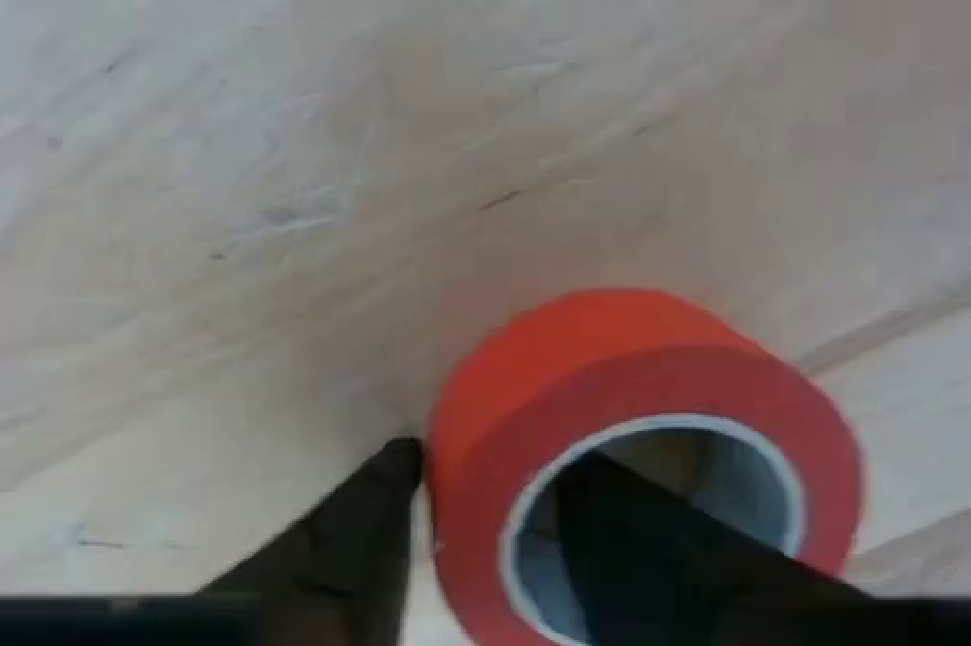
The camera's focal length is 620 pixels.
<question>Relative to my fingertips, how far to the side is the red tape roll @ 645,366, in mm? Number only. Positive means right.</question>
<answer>15</answer>
